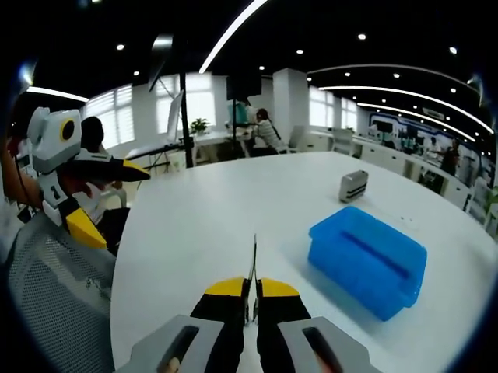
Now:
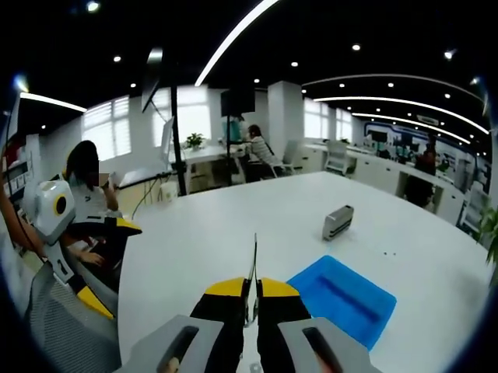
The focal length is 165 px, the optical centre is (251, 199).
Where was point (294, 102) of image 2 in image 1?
[300, 89]
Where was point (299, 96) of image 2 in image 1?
[305, 84]
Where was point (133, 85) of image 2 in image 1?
[136, 72]
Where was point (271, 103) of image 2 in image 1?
[276, 90]
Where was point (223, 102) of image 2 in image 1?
[229, 85]
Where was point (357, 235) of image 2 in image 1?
[373, 201]
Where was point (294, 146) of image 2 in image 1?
[300, 131]
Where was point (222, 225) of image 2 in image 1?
[234, 188]
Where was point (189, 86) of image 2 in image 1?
[193, 73]
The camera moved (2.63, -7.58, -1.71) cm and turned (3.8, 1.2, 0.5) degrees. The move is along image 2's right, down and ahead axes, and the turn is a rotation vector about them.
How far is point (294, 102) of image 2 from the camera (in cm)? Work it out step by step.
Match in image 1: (300, 89)
Lens distortion: too large to triangulate
Depth ≈ 375.8 cm
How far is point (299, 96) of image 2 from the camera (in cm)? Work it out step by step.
Match in image 1: (305, 84)
Lens distortion: too large to triangulate
Depth ≈ 375.5 cm
